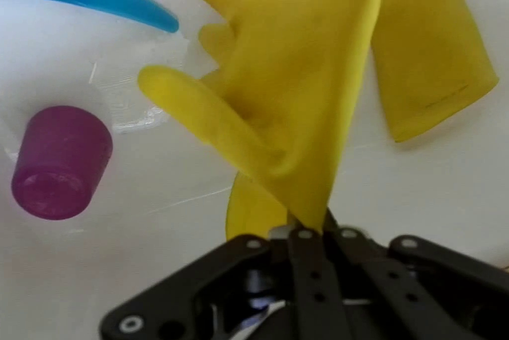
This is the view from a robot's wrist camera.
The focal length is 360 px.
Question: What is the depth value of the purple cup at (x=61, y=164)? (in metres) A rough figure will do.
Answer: In this image, the depth of the purple cup at (x=61, y=164) is roughly 0.28 metres.

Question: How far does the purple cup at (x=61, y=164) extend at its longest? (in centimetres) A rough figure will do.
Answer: The actual length of the purple cup at (x=61, y=164) is close to 10 centimetres.

